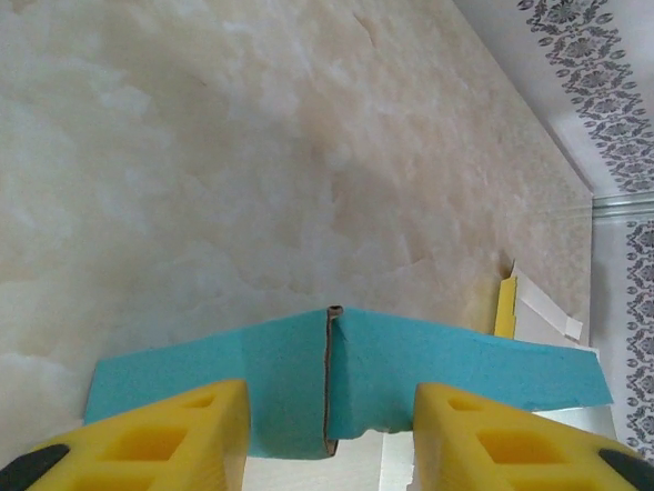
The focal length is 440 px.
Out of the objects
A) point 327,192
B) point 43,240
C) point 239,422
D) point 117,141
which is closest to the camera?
point 239,422

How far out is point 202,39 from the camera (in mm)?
216

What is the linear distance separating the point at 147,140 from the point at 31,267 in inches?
2.77

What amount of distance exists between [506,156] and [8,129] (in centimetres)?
45.6

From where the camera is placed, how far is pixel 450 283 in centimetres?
37.6

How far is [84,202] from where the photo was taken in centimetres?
17.3

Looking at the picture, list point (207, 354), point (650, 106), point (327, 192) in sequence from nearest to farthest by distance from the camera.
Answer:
point (207, 354) → point (327, 192) → point (650, 106)

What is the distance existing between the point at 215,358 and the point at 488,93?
43.4 centimetres

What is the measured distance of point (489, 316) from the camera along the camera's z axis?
427mm

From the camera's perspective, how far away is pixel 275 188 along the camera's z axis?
0.802 ft

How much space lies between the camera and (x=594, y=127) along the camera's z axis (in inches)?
23.43

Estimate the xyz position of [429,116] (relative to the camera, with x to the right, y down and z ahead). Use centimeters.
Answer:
(8.6, -10.9, 36.7)

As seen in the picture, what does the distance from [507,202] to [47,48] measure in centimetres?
43.7

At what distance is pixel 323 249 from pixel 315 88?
10.0cm

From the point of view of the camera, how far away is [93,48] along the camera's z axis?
0.587 feet

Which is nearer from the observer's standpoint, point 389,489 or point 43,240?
point 43,240

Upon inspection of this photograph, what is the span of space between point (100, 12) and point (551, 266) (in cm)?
56.0

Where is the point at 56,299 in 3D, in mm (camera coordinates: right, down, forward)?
(-103, 20, 165)

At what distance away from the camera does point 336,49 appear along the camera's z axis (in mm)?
287

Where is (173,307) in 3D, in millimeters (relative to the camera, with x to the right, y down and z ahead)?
(-69, 28, 198)

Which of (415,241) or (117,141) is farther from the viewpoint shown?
(415,241)

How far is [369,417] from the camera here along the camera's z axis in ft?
0.297

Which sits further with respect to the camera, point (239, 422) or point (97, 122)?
point (97, 122)
